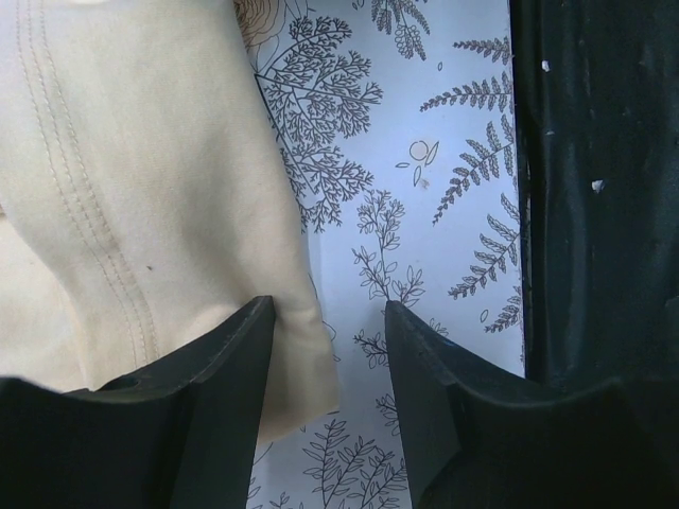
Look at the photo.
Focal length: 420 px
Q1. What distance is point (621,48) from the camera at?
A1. 16.2 cm

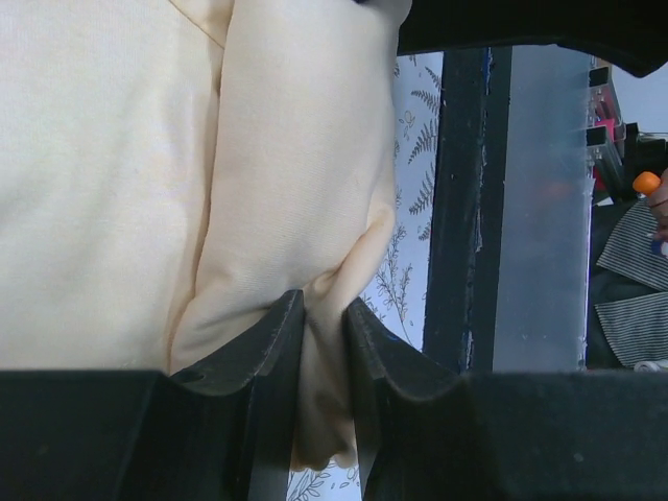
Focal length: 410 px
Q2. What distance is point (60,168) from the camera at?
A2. 10.1 cm

